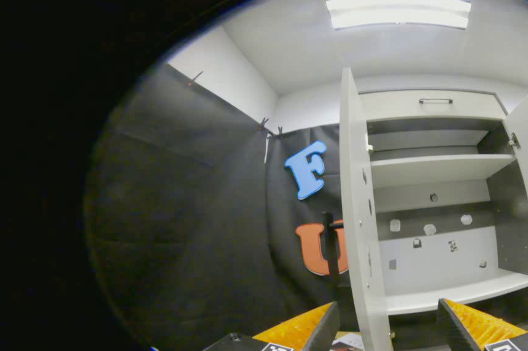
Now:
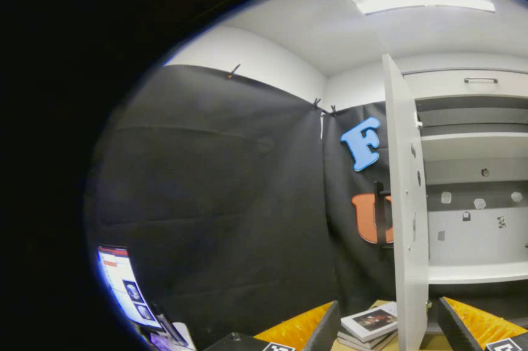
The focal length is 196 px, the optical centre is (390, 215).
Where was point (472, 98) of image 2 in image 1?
[425, 120]
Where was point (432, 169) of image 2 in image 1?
[380, 197]
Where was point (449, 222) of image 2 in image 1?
[399, 250]
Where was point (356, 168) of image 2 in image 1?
[299, 196]
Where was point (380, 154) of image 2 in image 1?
[326, 181]
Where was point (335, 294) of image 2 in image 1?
hidden
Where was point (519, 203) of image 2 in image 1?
[470, 226]
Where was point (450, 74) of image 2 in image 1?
[405, 94]
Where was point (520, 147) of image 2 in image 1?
[470, 169]
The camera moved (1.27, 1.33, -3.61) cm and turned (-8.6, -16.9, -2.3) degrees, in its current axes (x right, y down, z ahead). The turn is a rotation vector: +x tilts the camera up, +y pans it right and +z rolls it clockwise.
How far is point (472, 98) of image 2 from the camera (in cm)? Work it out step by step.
Same point in image 1: (425, 120)
Lens distortion: too large to triangulate
Estimated depth: about 45.6 cm
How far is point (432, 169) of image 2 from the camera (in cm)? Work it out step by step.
Same point in image 1: (380, 197)
Lens distortion: too large to triangulate
Estimated depth: about 73.4 cm
